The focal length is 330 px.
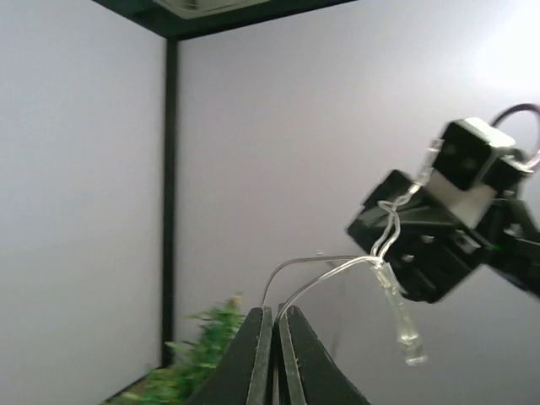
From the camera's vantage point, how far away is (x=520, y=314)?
60.2 cm

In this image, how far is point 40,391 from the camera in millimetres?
685

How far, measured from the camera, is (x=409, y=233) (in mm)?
232

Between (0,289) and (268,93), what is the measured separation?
0.691 m

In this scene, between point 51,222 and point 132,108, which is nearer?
point 51,222

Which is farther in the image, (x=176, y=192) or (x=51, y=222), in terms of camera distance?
(x=176, y=192)

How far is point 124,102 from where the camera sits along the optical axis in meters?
0.814

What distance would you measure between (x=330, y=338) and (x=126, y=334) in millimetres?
533

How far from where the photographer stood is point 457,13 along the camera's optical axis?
62.6 cm

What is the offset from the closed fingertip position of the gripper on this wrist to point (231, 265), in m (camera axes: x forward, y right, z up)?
(0.792, -0.113, -0.126)

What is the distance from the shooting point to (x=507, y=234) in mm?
305

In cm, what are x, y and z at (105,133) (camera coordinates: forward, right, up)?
(77.3, -39.7, 16.9)

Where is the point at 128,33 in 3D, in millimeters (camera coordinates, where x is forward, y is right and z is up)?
(807, -357, 425)

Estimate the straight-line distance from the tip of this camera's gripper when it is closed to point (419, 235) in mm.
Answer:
176

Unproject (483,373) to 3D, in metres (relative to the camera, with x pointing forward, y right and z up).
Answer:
(0.632, 0.407, -0.325)

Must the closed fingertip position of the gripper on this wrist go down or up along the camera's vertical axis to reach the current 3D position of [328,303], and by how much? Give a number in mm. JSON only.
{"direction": "down", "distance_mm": 193}

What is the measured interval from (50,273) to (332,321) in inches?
24.46

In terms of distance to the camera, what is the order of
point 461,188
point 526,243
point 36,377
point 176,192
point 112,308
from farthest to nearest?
point 176,192, point 112,308, point 36,377, point 526,243, point 461,188

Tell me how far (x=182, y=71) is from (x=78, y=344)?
748 millimetres

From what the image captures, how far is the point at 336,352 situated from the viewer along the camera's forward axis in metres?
0.765

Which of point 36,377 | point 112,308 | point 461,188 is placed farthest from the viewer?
point 112,308

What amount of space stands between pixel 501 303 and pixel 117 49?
0.992 metres

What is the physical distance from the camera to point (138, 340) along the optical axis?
907 millimetres

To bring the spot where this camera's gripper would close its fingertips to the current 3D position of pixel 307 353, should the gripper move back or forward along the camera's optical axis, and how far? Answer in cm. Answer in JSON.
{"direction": "back", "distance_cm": 3.0}

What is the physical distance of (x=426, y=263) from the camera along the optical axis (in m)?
0.252

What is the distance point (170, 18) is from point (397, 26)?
3.077 meters
